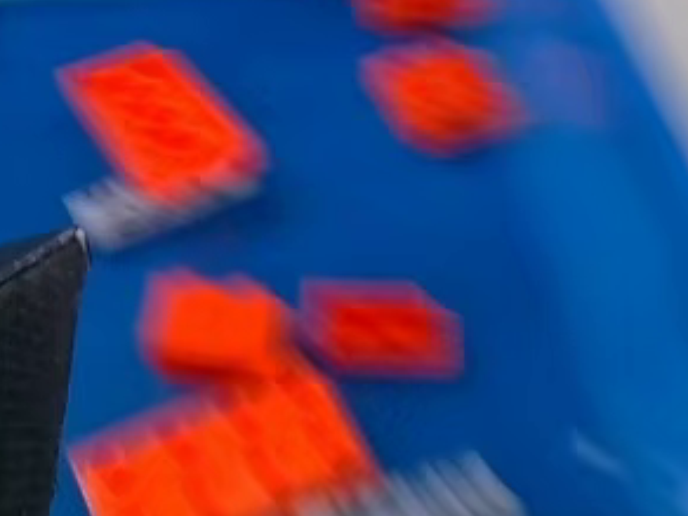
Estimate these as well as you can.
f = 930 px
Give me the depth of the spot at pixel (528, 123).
27.5 centimetres.
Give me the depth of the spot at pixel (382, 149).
27.7 centimetres.
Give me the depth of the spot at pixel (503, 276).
25.7 centimetres.
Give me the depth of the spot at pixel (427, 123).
27.5 centimetres.
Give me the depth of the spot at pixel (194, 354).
22.1 centimetres.
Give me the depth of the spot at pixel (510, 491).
22.3 centimetres.
